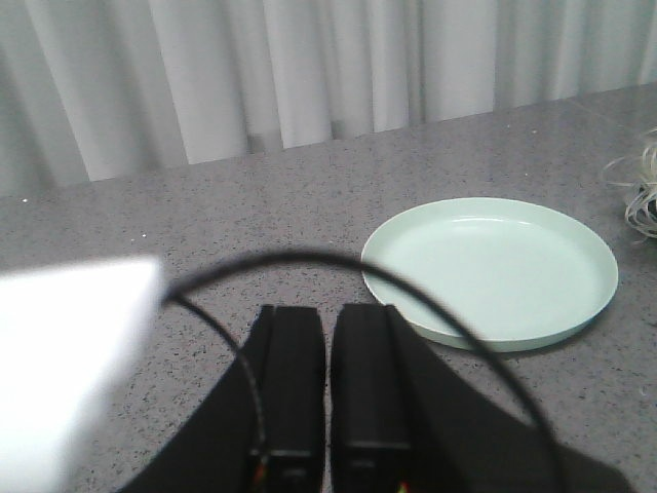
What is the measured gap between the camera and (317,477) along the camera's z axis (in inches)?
2.88

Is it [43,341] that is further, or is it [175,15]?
[175,15]

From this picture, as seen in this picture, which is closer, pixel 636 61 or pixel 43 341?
pixel 43 341

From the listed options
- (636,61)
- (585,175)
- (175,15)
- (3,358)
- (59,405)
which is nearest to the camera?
(59,405)

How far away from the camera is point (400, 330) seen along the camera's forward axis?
0.099m

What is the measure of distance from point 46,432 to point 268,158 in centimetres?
42.2

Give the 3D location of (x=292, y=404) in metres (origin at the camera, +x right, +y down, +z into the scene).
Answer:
(-0.006, 0.028, 0.079)

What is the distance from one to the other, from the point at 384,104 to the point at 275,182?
0.201 meters

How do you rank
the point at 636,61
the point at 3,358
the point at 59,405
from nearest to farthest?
the point at 59,405
the point at 3,358
the point at 636,61

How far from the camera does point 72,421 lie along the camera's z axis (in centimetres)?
32.4

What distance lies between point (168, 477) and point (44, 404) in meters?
0.340

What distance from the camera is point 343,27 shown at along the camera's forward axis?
26.19 inches

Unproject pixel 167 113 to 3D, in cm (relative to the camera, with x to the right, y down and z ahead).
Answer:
(-21.5, -14.7, 67.2)

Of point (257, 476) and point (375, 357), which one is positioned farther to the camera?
point (375, 357)

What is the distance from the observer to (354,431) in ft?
0.258

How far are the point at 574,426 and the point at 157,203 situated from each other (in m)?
0.476

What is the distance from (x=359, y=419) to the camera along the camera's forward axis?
81 millimetres

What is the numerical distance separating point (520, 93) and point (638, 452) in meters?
0.585

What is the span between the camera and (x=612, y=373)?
30.3 cm

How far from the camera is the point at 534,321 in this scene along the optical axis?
34.3 centimetres

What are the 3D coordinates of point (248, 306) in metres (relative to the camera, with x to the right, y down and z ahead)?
(-0.064, 0.066, 0.402)

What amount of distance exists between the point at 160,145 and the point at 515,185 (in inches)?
18.46

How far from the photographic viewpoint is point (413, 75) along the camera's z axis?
0.702 metres
